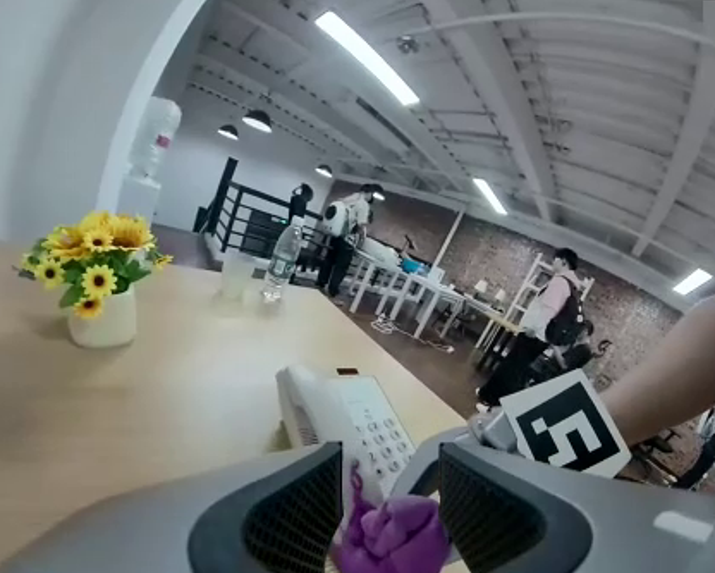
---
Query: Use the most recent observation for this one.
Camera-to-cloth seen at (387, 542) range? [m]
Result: Looks like 0.14 metres.
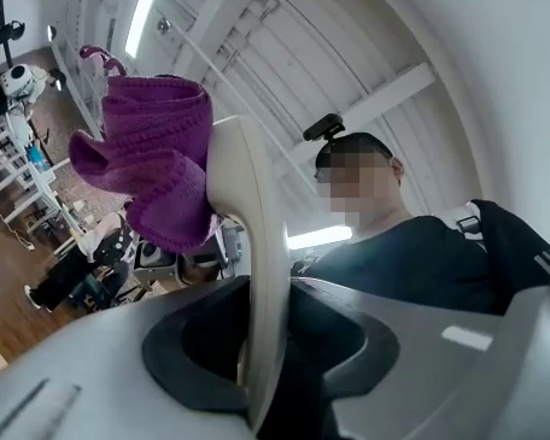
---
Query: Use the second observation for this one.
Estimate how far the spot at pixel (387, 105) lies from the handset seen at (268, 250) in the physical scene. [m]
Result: approx 1.60 metres
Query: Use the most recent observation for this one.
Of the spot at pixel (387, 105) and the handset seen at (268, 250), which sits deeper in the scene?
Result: That's the spot at pixel (387, 105).
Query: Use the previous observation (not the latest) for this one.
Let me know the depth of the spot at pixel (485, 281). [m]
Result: I'd say 4.81 metres.
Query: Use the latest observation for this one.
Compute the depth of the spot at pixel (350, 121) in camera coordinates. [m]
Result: Roughly 1.32 metres from the viewpoint.
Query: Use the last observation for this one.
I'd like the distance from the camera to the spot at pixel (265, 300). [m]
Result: Roughly 0.09 metres.
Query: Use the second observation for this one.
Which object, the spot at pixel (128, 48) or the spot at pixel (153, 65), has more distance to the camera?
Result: The spot at pixel (153, 65) is further.
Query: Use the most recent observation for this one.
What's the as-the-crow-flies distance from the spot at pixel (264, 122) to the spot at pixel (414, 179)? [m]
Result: roughly 1.81 metres
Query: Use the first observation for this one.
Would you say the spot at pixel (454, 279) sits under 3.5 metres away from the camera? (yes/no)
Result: No.
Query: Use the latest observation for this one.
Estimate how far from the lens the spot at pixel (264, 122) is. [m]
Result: Estimated at 1.98 metres.
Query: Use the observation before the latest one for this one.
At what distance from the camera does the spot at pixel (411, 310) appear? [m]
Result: 4.69 metres, roughly.
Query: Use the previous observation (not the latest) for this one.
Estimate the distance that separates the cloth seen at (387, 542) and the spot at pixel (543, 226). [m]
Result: Approximately 5.61 metres.
